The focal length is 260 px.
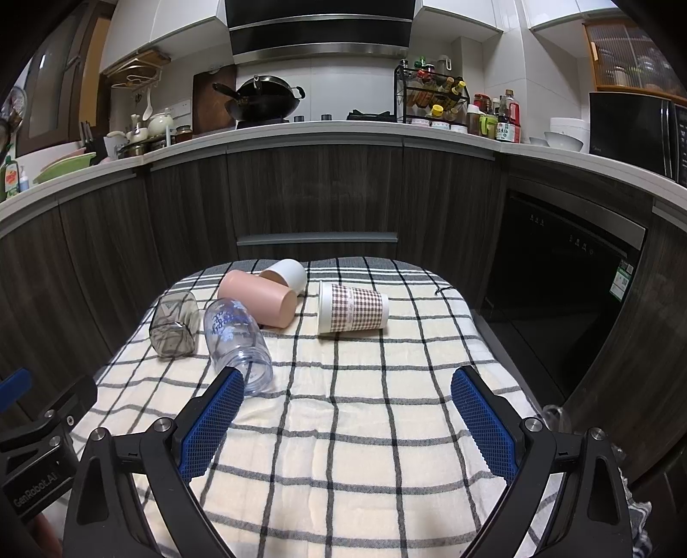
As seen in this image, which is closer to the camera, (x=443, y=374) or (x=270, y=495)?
(x=270, y=495)

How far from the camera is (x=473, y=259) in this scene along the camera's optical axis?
0.95m

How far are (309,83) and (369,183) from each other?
793mm

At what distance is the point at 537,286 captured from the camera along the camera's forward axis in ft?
2.17

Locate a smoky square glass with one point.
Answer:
[176,328]

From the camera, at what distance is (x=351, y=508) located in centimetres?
16.2

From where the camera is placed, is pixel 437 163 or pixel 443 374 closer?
pixel 443 374

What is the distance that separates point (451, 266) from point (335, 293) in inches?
30.11

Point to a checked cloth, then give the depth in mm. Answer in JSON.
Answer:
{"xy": [365, 429], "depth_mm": 235}

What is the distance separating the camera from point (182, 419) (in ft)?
0.22

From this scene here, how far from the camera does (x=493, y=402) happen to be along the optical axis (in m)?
0.08

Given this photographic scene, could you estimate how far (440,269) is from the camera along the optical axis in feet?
3.20

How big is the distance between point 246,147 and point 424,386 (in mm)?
842

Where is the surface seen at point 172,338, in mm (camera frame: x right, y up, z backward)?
(-227, -57, -286)

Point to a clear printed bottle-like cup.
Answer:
(238, 339)

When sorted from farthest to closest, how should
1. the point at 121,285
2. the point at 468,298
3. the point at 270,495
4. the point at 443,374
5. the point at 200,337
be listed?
the point at 468,298
the point at 121,285
the point at 200,337
the point at 443,374
the point at 270,495

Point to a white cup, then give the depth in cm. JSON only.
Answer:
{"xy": [285, 272], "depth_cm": 39.6}

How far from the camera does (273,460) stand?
0.20 meters

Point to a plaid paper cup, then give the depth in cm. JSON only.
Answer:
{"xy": [352, 309], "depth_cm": 33.5}

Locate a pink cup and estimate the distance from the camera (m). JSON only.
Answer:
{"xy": [257, 303], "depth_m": 0.343}

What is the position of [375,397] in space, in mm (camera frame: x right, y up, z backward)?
(30, -110, -269)

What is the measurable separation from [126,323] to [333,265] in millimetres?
779

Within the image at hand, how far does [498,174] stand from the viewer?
77.6cm
